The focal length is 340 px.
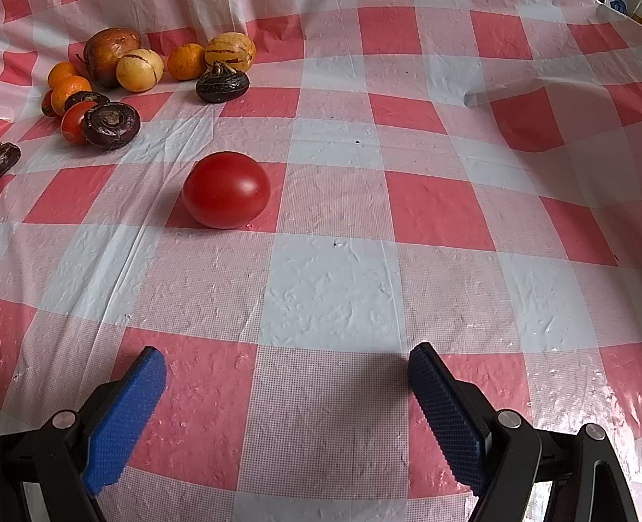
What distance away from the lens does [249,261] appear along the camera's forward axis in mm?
147

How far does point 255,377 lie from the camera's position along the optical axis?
11.5 cm

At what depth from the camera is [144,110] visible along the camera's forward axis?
23.4cm

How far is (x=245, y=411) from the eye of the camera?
107 millimetres

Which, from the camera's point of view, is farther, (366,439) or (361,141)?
(361,141)

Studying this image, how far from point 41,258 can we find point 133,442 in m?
0.128

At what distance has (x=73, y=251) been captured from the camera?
14.2cm

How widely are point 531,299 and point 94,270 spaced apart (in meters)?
0.215

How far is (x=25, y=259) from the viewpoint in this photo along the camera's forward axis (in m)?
0.136

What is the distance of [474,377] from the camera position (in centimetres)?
11.9

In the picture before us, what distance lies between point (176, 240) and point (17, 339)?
3.87 inches

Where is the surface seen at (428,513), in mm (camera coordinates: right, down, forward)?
(39, 86, 87)

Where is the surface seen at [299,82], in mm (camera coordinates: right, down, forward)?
(-16, -156, 265)

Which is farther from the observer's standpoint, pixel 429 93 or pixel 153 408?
pixel 429 93

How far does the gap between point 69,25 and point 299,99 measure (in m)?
0.303

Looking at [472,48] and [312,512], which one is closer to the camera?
[312,512]

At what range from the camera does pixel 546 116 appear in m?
0.214

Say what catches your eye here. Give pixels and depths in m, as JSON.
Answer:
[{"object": "lone red tomato", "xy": [226, 190], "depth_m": 0.138}]
